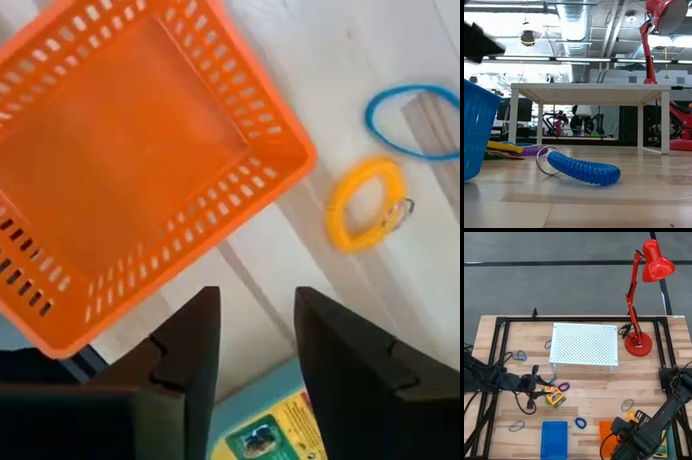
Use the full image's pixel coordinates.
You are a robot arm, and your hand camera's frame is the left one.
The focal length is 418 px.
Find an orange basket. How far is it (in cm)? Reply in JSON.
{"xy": [92, 166], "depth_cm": 22.5}
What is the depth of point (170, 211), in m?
0.235
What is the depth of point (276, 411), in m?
0.250
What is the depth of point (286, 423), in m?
0.255
